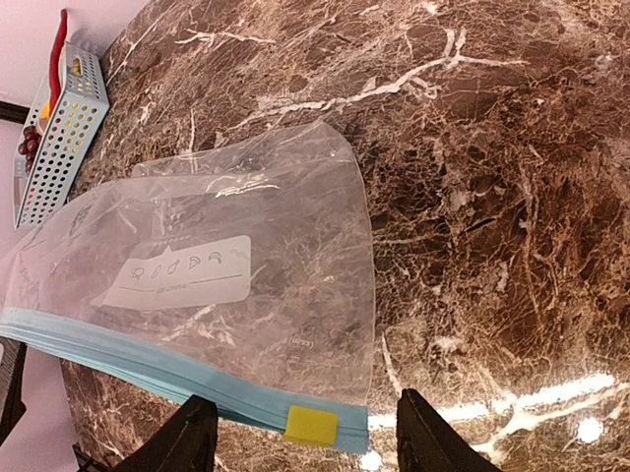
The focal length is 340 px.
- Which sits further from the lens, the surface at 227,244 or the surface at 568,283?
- the surface at 227,244
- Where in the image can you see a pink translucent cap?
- not in the image
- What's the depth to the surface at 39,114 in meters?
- 0.486 m
